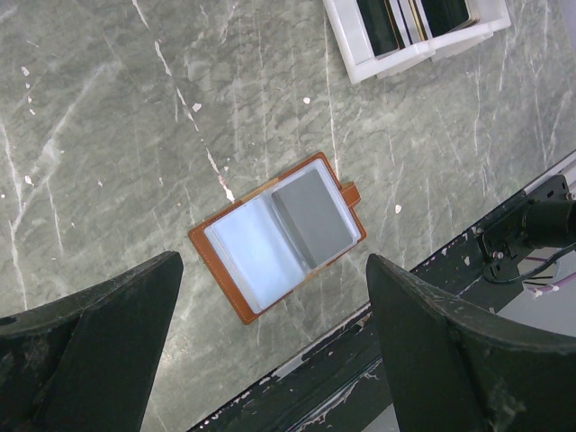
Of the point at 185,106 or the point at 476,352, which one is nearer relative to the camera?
the point at 476,352

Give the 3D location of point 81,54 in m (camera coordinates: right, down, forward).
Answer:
(-0.165, -0.131, 0.280)

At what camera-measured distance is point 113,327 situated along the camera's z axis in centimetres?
9.9

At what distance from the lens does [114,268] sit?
288 mm

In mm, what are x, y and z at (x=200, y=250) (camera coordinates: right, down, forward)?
(-77, 29, 311)

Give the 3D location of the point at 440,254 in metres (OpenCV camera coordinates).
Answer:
(0.188, 0.044, 0.430)

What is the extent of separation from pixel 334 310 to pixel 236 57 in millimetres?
271

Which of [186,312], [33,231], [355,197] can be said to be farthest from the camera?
[355,197]

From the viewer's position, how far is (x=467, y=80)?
453mm

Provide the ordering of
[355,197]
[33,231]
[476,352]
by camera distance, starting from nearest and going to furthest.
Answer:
[476,352]
[33,231]
[355,197]

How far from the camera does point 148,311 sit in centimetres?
12.3

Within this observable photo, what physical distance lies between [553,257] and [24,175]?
601mm

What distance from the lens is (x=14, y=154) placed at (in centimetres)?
26.2

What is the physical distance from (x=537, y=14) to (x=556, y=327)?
465 mm

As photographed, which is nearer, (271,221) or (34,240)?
(34,240)

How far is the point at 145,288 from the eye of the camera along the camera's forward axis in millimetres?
121

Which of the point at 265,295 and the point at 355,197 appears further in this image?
the point at 355,197

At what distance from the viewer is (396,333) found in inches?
4.55

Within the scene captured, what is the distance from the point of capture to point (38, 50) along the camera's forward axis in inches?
10.56

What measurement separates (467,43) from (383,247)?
0.239 meters

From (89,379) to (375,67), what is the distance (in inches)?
13.76

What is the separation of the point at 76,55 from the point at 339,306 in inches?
13.02

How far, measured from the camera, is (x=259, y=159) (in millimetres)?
339
